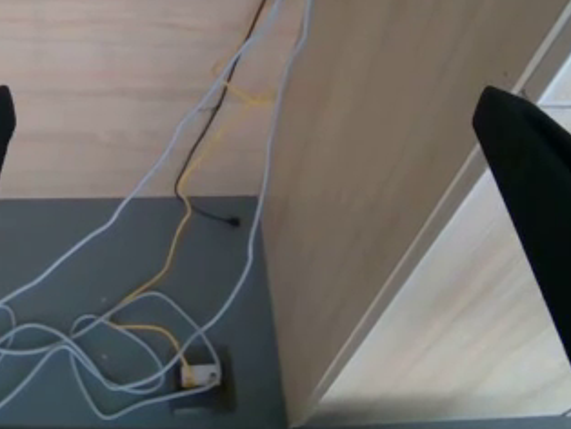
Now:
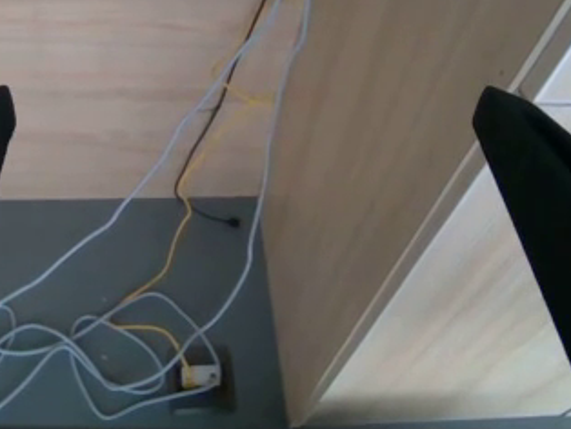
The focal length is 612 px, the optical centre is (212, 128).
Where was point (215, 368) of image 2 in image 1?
[215, 367]
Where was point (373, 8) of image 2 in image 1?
[375, 8]
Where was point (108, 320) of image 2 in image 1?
[108, 320]
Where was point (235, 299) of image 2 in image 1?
[235, 298]
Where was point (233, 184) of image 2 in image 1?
[234, 183]
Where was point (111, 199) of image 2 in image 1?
[111, 198]
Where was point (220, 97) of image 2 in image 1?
[221, 96]
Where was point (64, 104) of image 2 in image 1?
[64, 103]
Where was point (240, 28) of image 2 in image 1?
[241, 27]
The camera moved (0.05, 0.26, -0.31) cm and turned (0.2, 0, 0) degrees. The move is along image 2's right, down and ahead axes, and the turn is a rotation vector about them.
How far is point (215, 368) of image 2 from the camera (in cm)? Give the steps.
In image 1: (215, 367)
Lens distortion: small
Corrected for the turn = (215, 367) rotated by (-0.2, 0, 0) degrees = (215, 369)
Parallax in y = 369 - 368 = 1 px, too small to triangulate
Estimated depth: about 109.4 cm
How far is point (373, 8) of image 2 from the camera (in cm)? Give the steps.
In image 1: (375, 8)
Lens distortion: small
Corrected for the turn = (375, 8) rotated by (-0.2, 0, 0) degrees = (375, 10)
Parallax in x = 375 - 373 = 2 px, too small to triangulate
Estimated depth: about 67.2 cm
